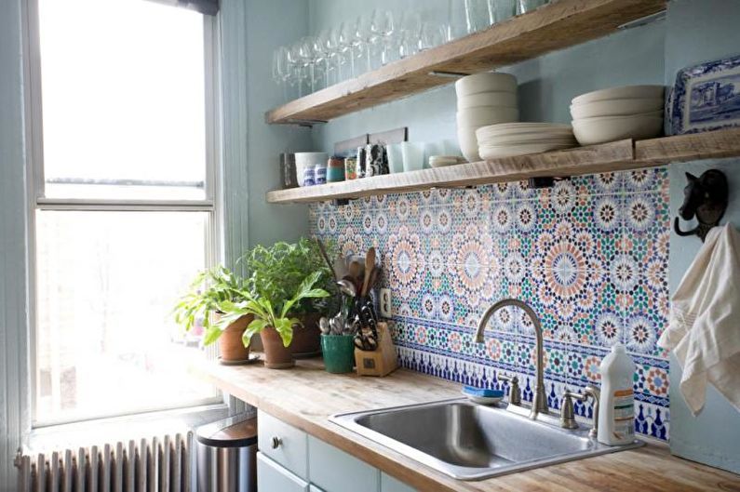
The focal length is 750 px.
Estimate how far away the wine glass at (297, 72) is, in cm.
324.4
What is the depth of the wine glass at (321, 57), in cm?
306.6
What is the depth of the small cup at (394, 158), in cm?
269.7
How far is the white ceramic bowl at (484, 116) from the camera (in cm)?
224.0
